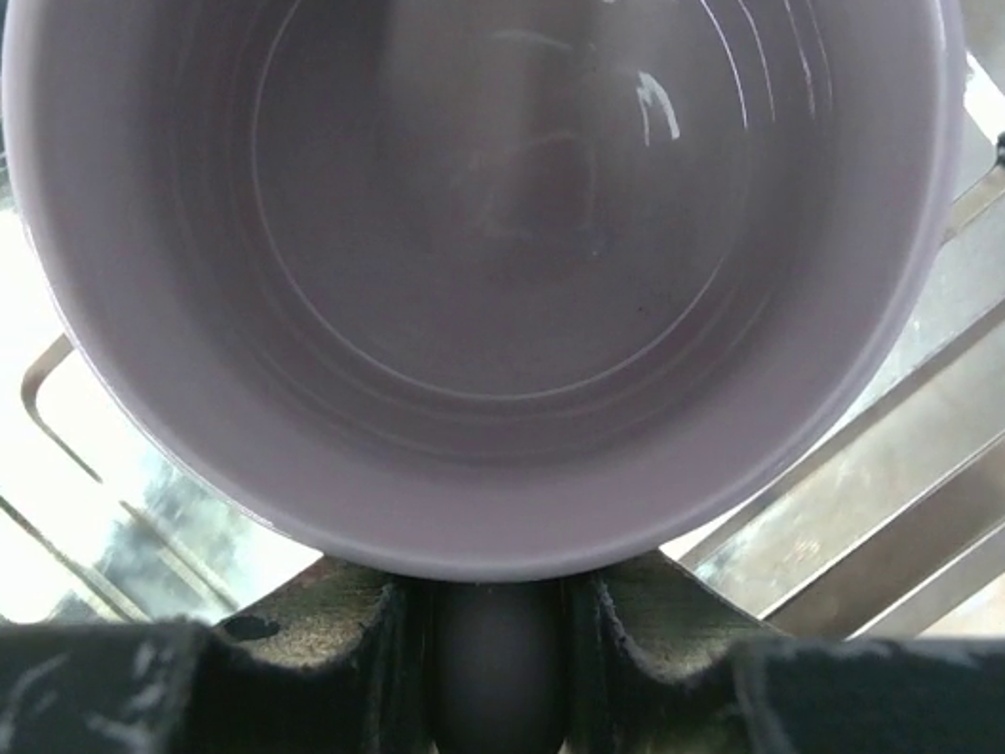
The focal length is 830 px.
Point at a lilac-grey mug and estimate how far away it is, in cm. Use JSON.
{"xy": [484, 157], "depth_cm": 14.4}
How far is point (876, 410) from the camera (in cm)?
17.9
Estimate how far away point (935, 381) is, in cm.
17.7
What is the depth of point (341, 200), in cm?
13.7
